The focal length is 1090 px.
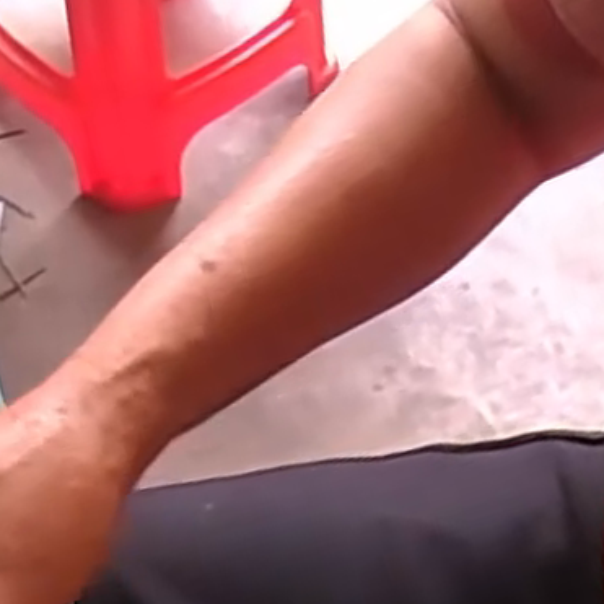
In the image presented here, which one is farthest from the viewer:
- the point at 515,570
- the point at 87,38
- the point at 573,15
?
the point at 87,38

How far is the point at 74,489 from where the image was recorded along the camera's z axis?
279 mm

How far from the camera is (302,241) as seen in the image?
0.35 m

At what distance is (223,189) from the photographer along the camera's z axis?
1.40 meters

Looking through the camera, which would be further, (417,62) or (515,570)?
(515,570)

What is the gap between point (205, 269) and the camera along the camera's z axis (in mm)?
330

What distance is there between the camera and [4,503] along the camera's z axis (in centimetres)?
27.0

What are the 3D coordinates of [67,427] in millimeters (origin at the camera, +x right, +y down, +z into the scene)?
(-62, 33, 288)

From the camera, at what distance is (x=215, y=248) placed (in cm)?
33.8

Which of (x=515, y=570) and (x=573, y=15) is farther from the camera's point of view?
(x=515, y=570)

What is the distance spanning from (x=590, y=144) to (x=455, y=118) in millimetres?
67

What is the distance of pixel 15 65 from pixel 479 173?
40.47 inches

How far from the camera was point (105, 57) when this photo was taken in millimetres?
1200

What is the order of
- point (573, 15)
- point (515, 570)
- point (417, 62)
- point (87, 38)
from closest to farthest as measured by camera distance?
1. point (573, 15)
2. point (417, 62)
3. point (515, 570)
4. point (87, 38)

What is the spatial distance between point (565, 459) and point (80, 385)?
268 mm

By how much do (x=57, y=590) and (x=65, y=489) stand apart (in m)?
0.03

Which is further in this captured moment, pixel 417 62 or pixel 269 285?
pixel 417 62

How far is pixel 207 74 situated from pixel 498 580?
0.92 meters

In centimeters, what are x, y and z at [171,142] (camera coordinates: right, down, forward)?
(-15.6, -19.2, 129.6)

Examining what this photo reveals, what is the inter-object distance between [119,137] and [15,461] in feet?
3.40

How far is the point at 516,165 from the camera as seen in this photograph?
1.363 feet

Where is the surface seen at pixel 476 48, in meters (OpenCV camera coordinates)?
(0.061, -0.090, 0.392)

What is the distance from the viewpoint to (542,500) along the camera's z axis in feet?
1.55
